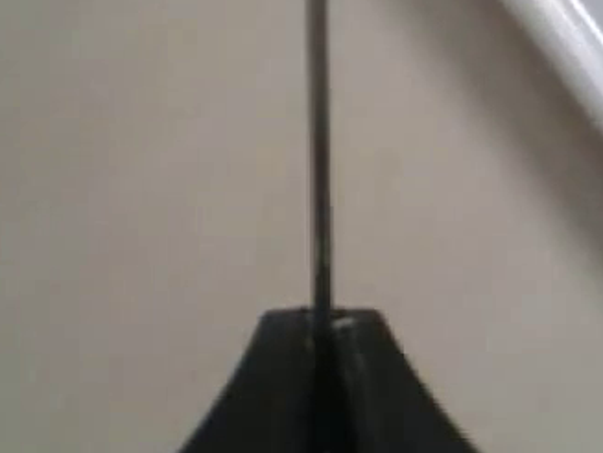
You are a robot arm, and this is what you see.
Does this frame include the rod? Return a boolean. true
What distance separates the surface at [290, 30] from the surface at [85, 118] (mm)? 49 mm
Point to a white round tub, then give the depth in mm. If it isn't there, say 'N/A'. N/A
